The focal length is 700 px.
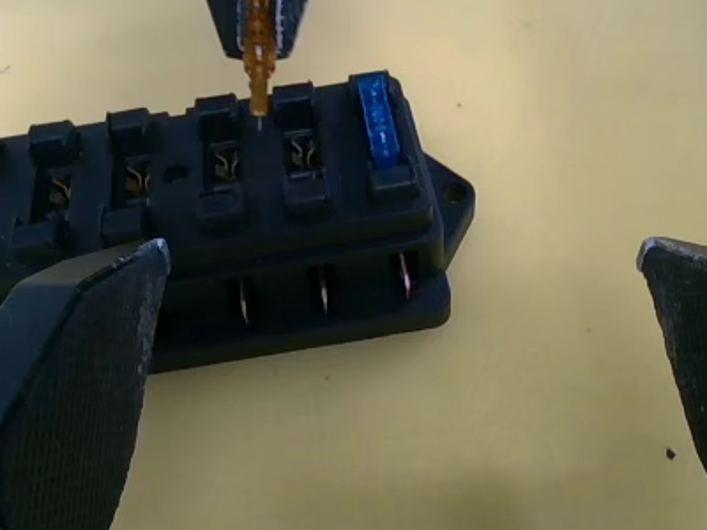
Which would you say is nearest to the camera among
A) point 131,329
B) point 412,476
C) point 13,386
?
point 13,386

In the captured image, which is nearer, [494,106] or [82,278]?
[82,278]

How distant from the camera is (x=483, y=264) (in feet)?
0.47

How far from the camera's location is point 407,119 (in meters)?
0.13

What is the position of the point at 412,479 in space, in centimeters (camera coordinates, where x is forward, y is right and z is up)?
(12.0, 1.0, -3.6)

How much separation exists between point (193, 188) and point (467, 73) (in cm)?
8.0

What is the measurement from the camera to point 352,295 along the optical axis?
0.13 m

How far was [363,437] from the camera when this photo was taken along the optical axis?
126mm

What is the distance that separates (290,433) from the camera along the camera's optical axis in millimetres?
127

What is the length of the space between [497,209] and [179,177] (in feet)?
0.22

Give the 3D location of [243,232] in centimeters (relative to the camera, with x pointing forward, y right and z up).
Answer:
(11.9, -1.9, 0.6)

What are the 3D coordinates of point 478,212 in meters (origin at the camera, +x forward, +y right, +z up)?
(0.149, 0.026, 0.011)

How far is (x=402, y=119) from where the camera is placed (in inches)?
5.09

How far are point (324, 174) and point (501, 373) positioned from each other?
4.8 centimetres

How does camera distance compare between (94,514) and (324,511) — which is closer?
(94,514)

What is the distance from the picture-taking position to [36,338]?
0.218ft

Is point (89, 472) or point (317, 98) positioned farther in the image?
point (317, 98)

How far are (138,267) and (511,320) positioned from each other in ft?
0.24

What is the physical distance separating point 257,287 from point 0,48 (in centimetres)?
12.3

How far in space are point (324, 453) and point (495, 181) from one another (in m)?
0.07

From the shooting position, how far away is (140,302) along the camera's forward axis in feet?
0.30

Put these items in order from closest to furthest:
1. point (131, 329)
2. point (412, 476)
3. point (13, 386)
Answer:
point (13, 386) → point (131, 329) → point (412, 476)

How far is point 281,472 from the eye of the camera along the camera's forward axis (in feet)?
0.40
